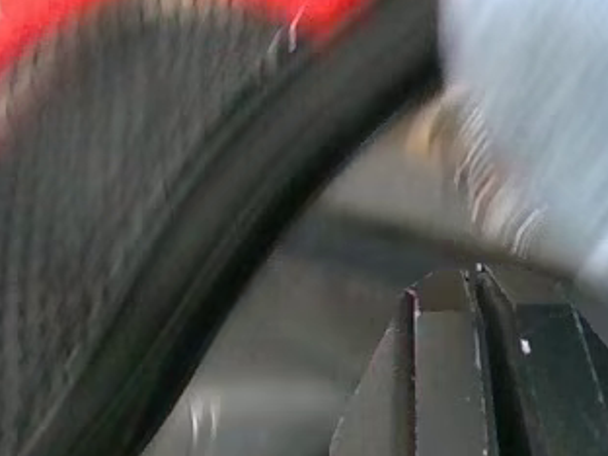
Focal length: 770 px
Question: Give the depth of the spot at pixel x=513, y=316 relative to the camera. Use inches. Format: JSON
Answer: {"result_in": 3.2}

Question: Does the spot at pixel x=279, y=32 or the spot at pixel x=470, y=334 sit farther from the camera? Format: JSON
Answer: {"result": "spot at pixel x=279, y=32"}

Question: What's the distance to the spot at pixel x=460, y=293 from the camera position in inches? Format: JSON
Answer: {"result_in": 3.5}

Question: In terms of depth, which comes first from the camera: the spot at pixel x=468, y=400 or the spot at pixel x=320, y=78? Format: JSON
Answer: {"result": "spot at pixel x=468, y=400"}

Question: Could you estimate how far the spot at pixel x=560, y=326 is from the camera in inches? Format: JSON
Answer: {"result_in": 3.1}

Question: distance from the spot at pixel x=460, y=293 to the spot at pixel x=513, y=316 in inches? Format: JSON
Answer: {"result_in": 0.3}

